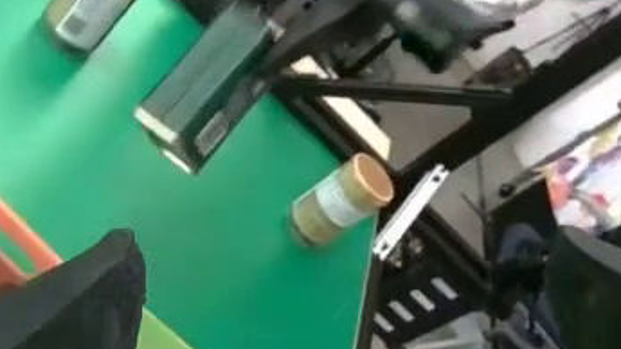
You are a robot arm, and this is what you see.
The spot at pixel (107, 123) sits 21.1in from the camera.
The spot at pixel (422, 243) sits 34.9in from the camera.
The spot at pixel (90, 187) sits 18.9in from the camera.
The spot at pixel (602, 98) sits 147.5in from the camera.
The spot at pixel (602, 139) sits 136.3in from the camera.
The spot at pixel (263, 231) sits 24.3in from the camera.
